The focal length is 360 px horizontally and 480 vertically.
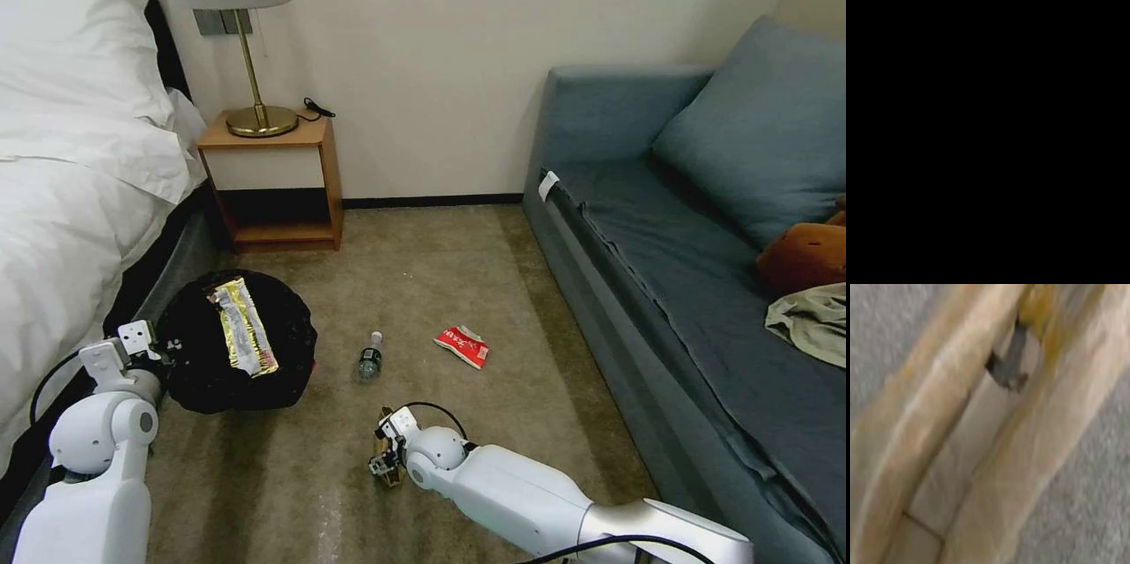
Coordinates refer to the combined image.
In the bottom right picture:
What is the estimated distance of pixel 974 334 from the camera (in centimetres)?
12.1

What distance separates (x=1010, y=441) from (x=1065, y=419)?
0.02m

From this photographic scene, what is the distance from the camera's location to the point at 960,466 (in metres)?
0.14

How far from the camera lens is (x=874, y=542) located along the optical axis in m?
0.12

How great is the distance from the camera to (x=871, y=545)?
0.12 metres

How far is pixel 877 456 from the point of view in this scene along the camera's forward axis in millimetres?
122

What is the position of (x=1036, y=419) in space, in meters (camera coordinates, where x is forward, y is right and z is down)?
(0.119, 0.015, -0.001)

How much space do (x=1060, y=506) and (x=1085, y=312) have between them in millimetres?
65

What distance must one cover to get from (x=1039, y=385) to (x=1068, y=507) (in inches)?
1.99

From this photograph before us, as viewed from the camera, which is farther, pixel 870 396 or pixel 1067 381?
pixel 870 396

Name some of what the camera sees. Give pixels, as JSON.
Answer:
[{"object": "brown paper bag", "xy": [1007, 372]}]

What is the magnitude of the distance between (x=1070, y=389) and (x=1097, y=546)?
0.212 feet

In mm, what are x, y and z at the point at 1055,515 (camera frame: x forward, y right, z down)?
(155, 28, 30)

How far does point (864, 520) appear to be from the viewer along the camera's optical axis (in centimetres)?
11.9

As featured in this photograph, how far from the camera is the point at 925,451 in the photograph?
125mm

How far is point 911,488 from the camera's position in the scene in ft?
0.42

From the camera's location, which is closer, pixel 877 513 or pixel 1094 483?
pixel 877 513
